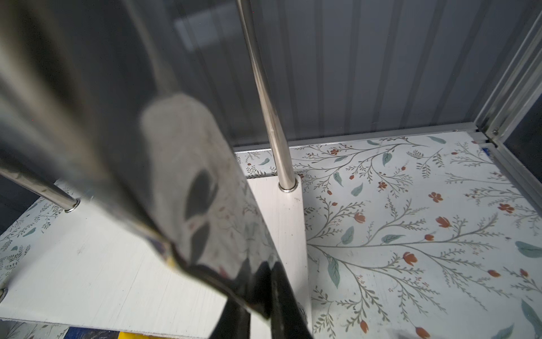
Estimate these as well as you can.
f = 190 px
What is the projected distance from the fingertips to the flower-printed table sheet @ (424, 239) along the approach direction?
Along where the gripper points, the separation between its tips and the flower-printed table sheet @ (424, 239) is 12.5 centimeters.

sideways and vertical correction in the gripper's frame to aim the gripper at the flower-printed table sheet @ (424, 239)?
To line the gripper up with the flower-printed table sheet @ (424, 239) in its own frame, it should move 22.7 centimeters to the right and 11.4 centimeters down.

